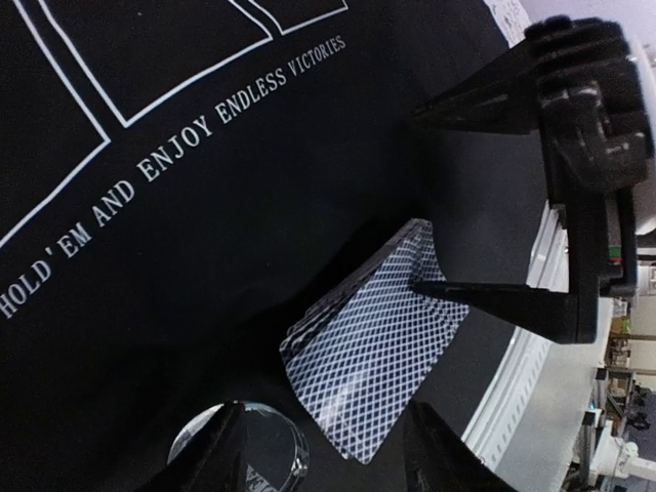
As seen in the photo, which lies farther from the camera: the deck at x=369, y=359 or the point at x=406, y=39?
the point at x=406, y=39

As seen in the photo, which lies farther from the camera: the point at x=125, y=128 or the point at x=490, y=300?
the point at x=490, y=300

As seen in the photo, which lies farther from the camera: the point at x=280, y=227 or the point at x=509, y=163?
the point at x=509, y=163

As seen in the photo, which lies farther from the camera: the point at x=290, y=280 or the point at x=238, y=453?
the point at x=290, y=280

